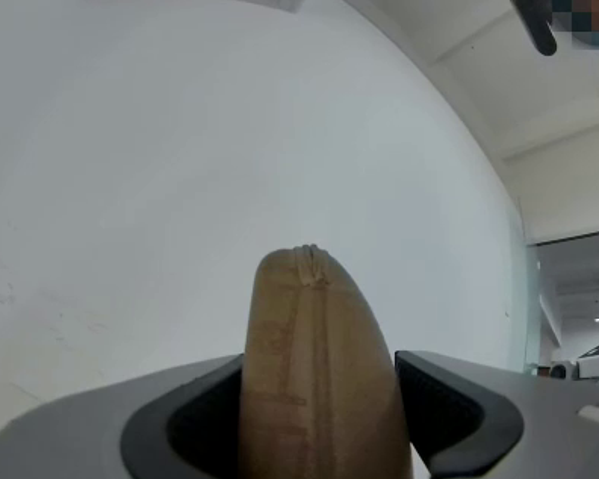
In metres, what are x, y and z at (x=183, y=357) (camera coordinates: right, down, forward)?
(-0.209, 0.206, 0.361)

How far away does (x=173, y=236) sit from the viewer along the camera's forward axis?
400 millimetres

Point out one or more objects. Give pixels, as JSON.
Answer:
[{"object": "tan oval glasses case", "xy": [321, 452]}]

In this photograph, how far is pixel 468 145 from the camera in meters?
1.084

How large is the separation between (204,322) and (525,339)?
2.138 metres

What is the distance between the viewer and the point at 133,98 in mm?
399

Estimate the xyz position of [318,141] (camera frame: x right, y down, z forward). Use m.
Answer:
(0.047, -0.266, 0.588)

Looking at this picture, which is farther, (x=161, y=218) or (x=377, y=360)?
(x=161, y=218)

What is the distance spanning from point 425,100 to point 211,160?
3.596ft

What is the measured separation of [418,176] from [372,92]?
1.191ft

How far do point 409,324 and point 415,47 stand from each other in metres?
1.725

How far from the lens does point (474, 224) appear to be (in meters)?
0.929

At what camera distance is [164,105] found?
16.85 inches

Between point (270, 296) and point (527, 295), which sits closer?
point (270, 296)

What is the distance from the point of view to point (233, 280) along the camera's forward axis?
0.432 meters

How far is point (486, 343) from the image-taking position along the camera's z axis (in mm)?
847

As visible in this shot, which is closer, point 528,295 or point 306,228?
point 306,228

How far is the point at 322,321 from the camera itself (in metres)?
0.077
